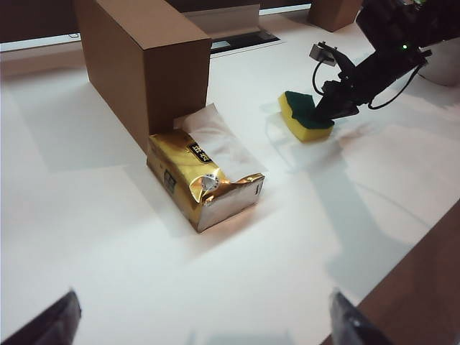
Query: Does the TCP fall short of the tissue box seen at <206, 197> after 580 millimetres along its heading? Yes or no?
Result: No
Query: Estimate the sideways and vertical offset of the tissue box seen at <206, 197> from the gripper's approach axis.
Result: Left by 27 millimetres, down by 127 millimetres
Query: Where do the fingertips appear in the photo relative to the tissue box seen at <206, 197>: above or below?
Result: Below
